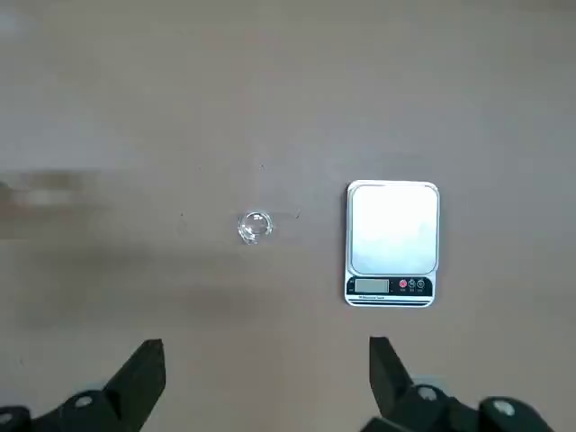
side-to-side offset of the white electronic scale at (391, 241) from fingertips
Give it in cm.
Just about 16.8 centimeters right.

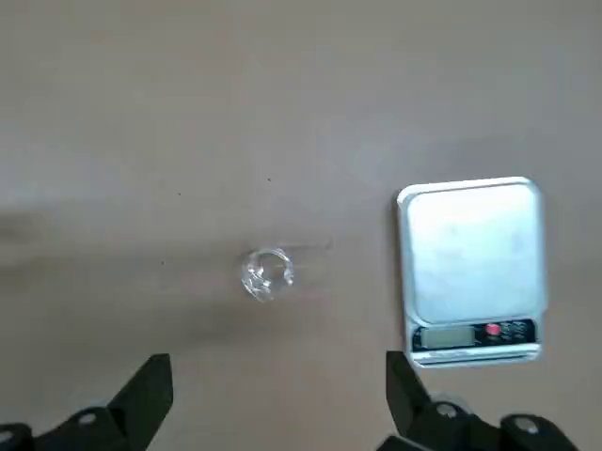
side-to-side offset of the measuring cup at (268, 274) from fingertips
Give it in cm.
Just about 3.1 centimeters left.

